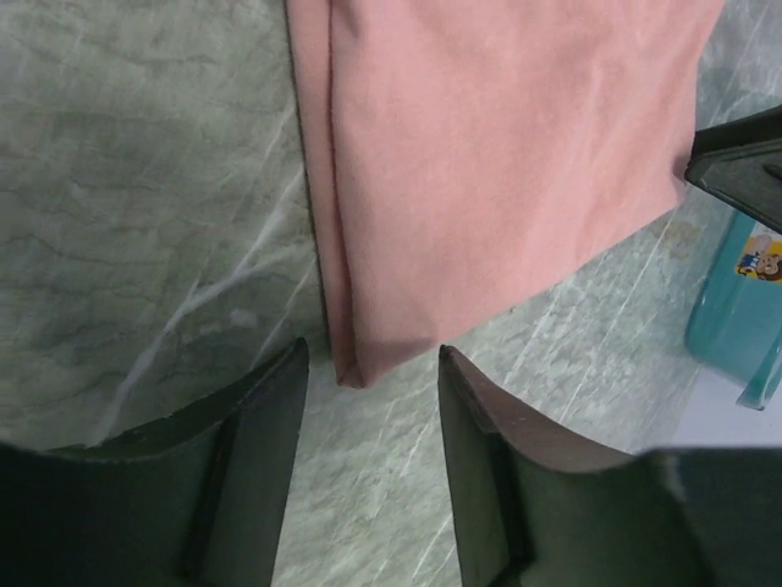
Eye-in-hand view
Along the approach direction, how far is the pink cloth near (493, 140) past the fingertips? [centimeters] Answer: 6.1 centimeters
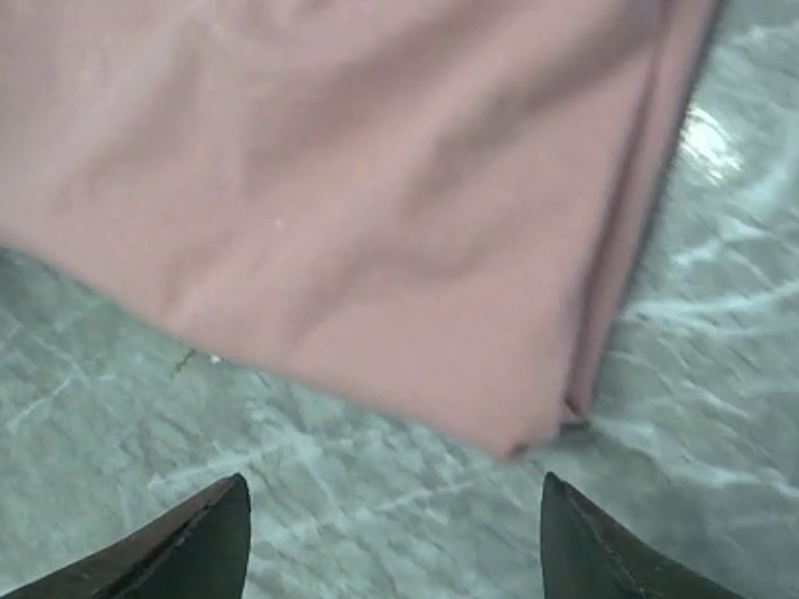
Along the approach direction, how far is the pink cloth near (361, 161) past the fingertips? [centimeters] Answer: 10.2 centimeters
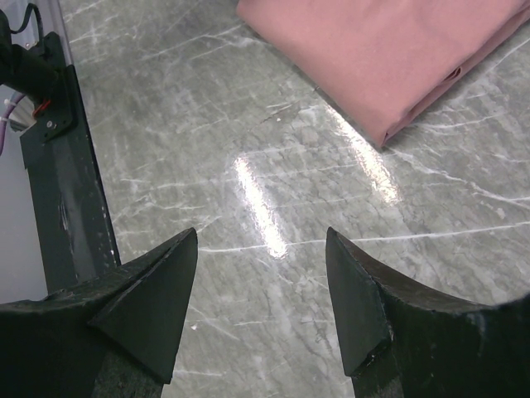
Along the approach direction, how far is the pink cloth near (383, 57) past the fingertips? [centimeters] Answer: 22.3 centimeters
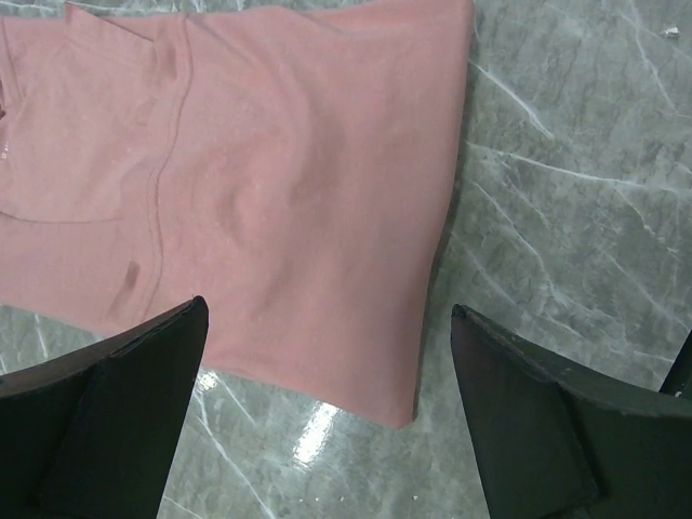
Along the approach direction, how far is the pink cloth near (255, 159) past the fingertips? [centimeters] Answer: 13.7 centimeters
